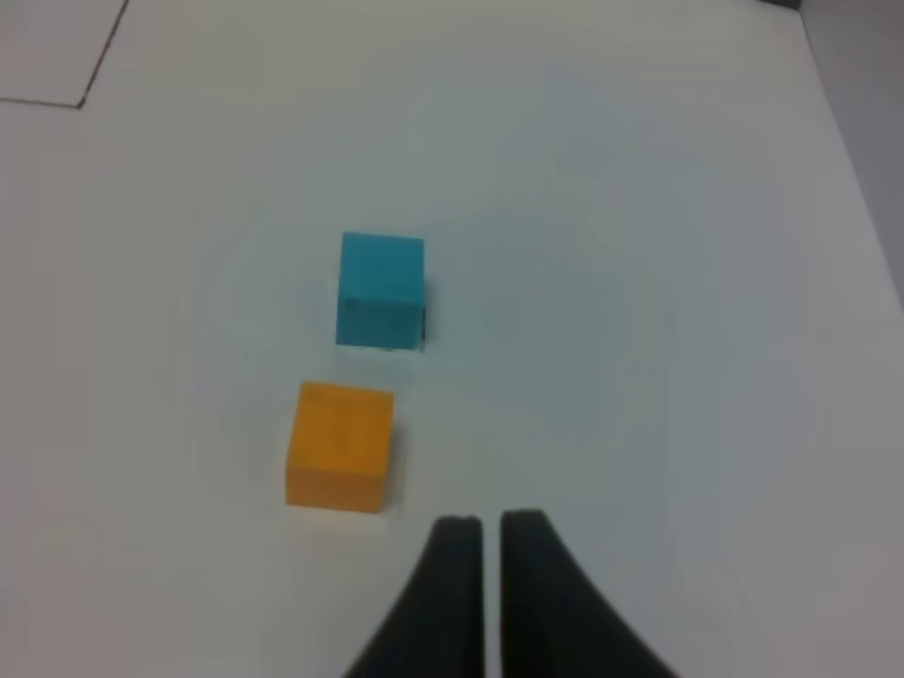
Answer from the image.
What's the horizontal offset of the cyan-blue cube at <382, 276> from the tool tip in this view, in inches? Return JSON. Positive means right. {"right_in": -1.4}
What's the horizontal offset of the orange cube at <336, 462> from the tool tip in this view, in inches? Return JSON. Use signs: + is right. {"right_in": -1.9}
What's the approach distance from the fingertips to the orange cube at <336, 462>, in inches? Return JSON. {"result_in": 7.9}
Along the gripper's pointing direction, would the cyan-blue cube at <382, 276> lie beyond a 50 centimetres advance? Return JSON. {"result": false}
